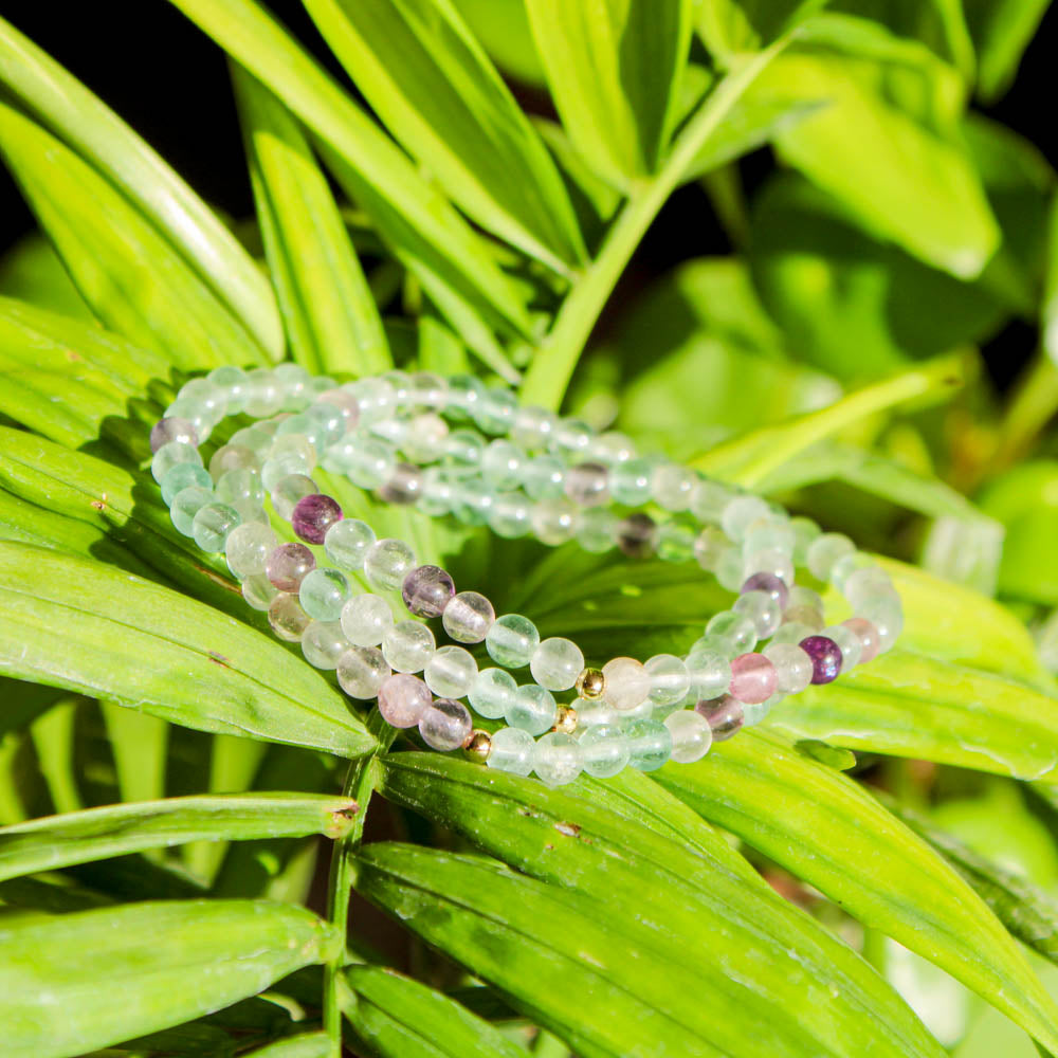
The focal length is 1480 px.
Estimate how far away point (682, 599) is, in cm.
15.0
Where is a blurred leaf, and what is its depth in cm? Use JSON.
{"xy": [308, 243], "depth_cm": 15.2}
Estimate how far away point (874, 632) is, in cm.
14.5
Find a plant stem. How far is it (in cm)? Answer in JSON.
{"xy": [626, 240], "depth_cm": 16.1}
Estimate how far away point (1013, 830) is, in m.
0.192
